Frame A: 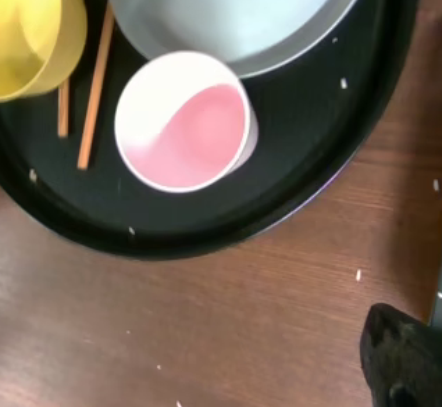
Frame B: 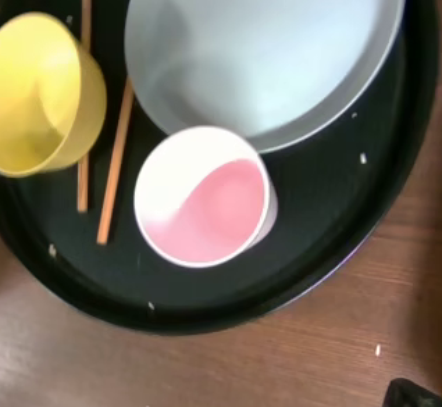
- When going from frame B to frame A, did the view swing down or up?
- Down.
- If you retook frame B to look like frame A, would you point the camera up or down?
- Down.
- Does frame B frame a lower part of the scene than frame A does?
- No.
